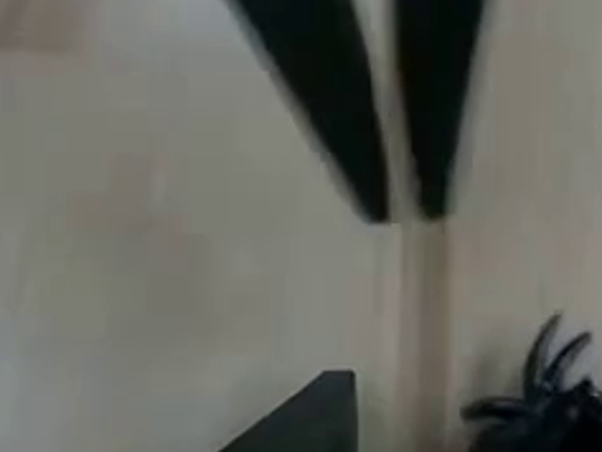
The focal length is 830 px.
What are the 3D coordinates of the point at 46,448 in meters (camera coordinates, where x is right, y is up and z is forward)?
(-0.034, -0.030, 0.115)

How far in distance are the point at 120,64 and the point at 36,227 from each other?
0.030 meters

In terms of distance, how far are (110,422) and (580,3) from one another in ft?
0.321

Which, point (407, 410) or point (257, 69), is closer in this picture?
point (407, 410)

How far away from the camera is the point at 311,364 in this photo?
115mm

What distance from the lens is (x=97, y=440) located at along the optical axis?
11.5 cm

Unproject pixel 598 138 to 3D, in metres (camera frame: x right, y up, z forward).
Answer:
(0.046, 0.014, 0.124)

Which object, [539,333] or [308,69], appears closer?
[308,69]

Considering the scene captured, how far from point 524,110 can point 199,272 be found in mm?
56

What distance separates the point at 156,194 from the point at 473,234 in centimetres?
4.8

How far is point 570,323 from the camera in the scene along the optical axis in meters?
0.113

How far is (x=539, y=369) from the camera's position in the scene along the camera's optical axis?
0.363ft

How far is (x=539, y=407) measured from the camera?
10.7 cm

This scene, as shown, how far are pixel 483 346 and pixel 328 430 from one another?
0.119ft

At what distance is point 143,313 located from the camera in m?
0.122

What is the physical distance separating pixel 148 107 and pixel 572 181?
6.7 cm

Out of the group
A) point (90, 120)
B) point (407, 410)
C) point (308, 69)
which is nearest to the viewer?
point (308, 69)

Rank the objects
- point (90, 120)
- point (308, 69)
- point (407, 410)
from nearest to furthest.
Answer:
point (308, 69) < point (407, 410) < point (90, 120)

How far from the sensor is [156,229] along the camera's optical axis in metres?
0.126

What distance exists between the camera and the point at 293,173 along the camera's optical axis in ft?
0.418

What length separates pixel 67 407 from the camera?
0.117m

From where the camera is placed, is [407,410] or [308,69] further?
[407,410]

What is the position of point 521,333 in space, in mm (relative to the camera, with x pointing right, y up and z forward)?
(31, -15, 113)
